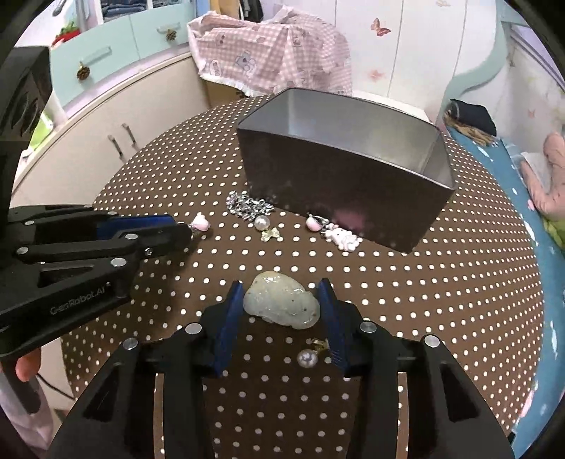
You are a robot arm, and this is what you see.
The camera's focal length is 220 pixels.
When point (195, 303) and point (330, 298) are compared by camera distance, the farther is point (195, 303).
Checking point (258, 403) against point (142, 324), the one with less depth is point (258, 403).
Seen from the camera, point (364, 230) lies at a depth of 15.3 cm.
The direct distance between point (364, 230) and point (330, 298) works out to 7.4 cm.
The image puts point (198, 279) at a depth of 14.7 cm.
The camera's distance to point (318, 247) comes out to 15.7 cm.
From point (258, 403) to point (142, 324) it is 9.7 cm.
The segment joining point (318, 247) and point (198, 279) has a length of 9.0 cm.
